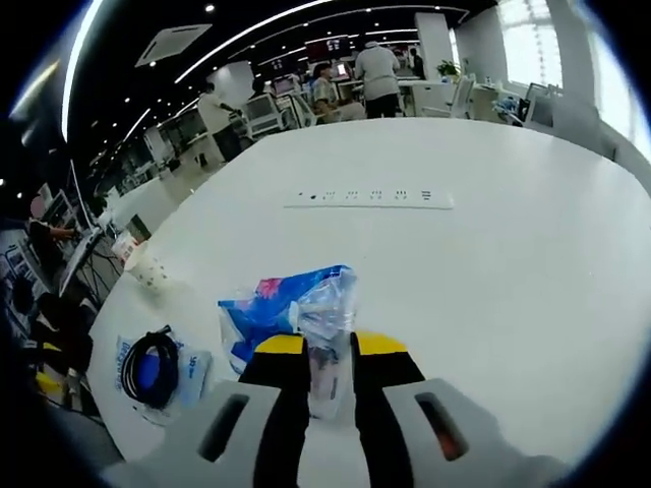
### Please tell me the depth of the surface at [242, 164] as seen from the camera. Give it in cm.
about 67.1 centimetres

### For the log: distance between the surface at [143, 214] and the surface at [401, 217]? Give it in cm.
about 199.4 centimetres

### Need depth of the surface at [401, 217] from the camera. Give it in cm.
about 29.0 centimetres

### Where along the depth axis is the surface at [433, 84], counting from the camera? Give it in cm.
about 186.1 centimetres

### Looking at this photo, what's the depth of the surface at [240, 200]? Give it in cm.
about 45.3 centimetres

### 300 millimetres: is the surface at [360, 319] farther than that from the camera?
no

